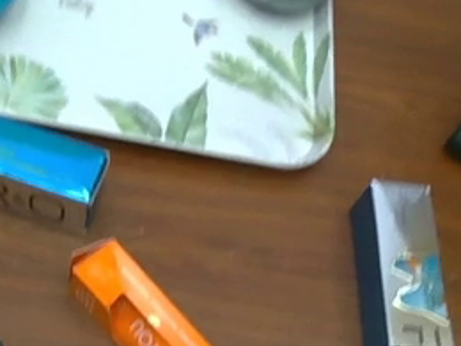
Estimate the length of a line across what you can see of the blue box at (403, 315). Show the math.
True size ≈ 5.7 cm
Opposite edges: (362, 320), (446, 311)
Size in pixels = √((446 − 362)² + (320 − 311)²) = 84 px
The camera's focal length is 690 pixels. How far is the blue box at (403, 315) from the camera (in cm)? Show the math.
Depth = focal length × true size ÷ size in pixels = 690 × 5.7 ÷ 84 = 46.8 cm
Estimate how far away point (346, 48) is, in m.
0.609
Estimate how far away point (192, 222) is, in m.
0.493
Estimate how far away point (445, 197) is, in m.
0.559
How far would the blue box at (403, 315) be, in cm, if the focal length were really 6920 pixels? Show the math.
Depth = focal length × true size ÷ size in pixels = 6920 × 5.7 ÷ 84 = 469.6 cm
